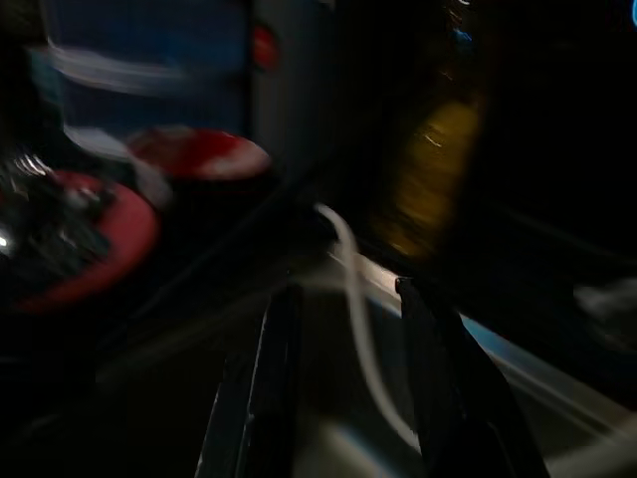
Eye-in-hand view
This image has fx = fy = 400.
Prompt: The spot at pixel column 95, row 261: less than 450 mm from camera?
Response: yes

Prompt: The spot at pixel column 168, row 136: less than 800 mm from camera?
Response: yes

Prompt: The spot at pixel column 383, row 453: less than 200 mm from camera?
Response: no

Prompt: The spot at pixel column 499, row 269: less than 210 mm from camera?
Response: no

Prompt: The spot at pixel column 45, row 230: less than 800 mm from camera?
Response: yes

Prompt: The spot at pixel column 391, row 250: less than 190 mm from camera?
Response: no

